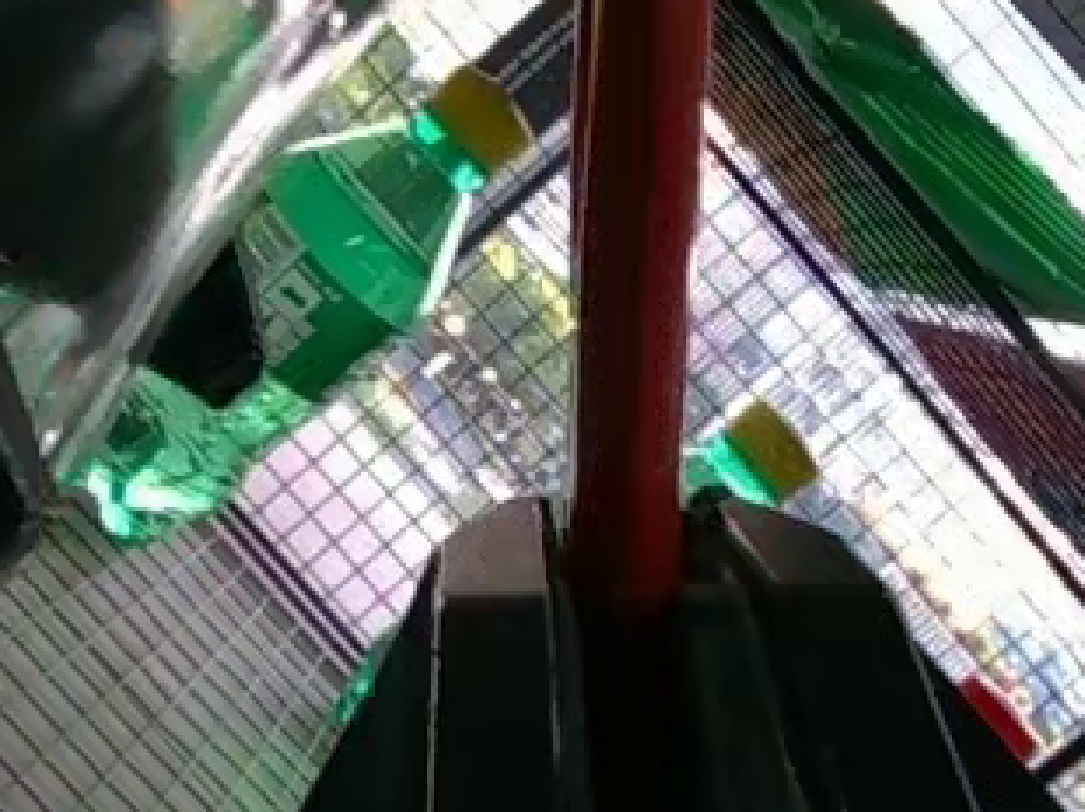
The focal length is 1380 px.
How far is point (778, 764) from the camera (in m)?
0.068
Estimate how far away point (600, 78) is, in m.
0.080
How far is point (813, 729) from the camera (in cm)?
6.8
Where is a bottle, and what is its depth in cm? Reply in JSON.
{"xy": [351, 239], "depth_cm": 34.8}
